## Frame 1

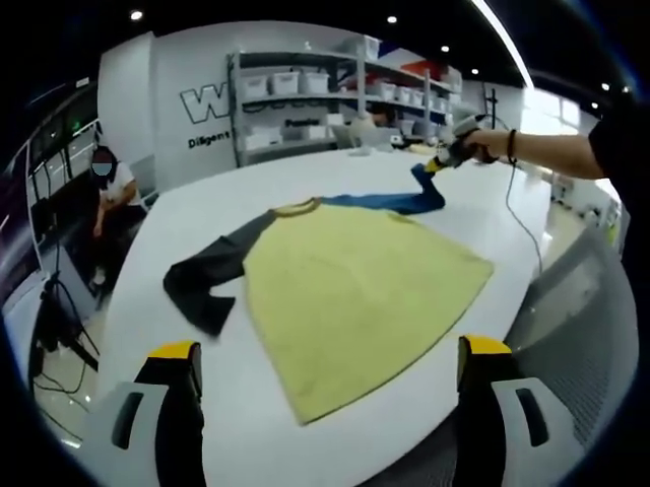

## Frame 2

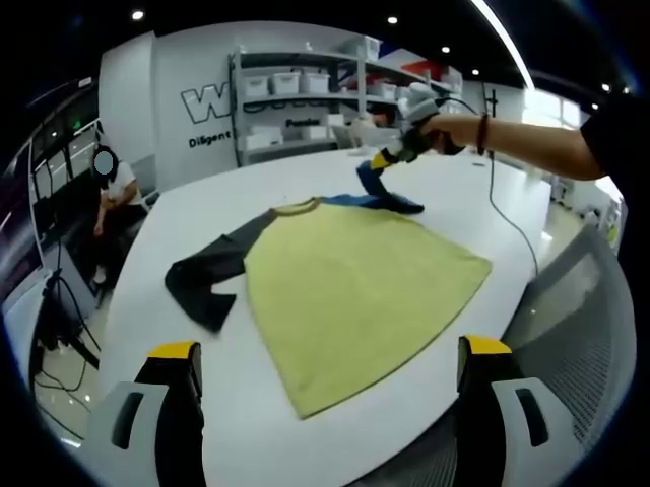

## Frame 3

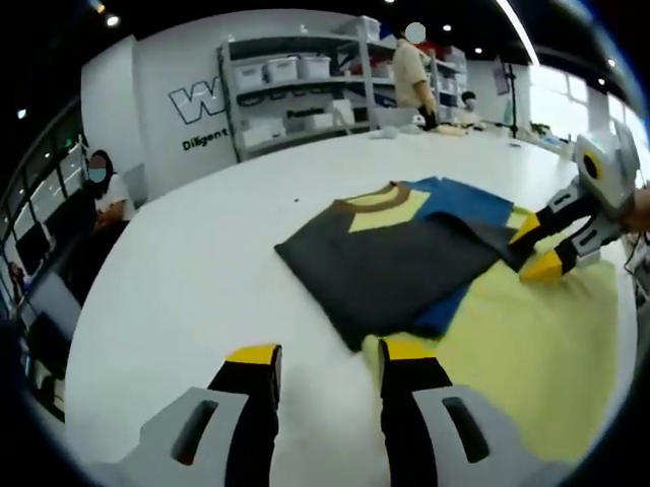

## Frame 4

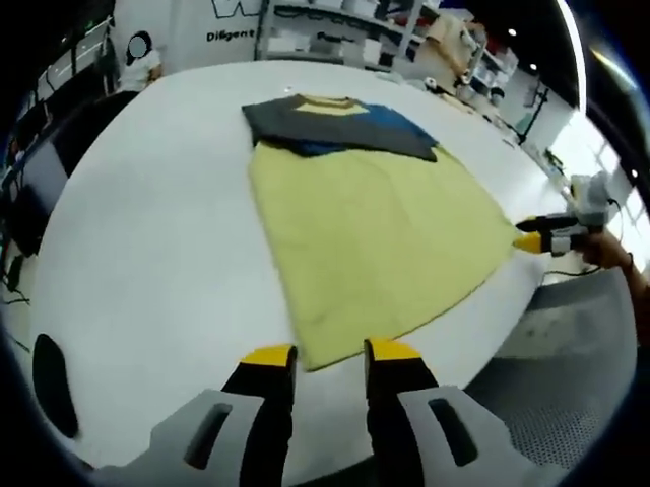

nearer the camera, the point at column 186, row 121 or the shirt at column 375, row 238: The shirt at column 375, row 238
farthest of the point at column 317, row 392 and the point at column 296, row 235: The point at column 296, row 235
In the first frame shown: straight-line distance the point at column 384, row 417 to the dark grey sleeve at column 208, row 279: 30.5 centimeters
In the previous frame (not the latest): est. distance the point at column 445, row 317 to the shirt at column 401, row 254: 8.2 centimeters
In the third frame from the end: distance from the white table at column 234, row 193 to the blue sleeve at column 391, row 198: 50.5 centimeters
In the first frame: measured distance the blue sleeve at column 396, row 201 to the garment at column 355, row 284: 30.5 centimeters
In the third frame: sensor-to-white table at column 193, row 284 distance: 21.3 centimeters
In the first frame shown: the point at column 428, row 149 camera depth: 124.2 centimeters
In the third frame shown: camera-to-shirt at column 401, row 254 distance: 20.6 centimeters
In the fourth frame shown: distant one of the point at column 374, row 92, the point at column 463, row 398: The point at column 374, row 92
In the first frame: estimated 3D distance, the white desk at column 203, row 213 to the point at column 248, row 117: 232.3 centimeters
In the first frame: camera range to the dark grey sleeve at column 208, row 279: 30.1 centimeters
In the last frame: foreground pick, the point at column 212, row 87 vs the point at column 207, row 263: The point at column 207, row 263
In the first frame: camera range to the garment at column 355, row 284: 29.4 centimeters
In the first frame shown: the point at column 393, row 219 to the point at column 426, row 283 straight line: 19.3 centimeters
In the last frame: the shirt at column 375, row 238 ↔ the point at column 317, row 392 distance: 13.0 centimeters
